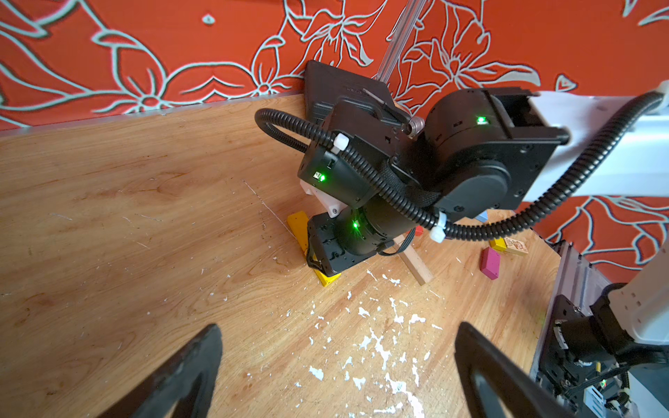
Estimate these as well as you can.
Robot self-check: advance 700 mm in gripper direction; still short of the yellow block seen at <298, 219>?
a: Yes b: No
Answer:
b
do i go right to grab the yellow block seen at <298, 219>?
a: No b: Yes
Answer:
a
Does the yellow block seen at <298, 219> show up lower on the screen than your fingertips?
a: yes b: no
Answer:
b
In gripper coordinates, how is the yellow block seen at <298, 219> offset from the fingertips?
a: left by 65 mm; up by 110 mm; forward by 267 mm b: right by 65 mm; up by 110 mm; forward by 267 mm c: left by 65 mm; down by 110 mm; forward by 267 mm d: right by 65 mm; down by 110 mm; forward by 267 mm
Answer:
c
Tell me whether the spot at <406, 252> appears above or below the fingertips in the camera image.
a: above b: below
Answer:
a
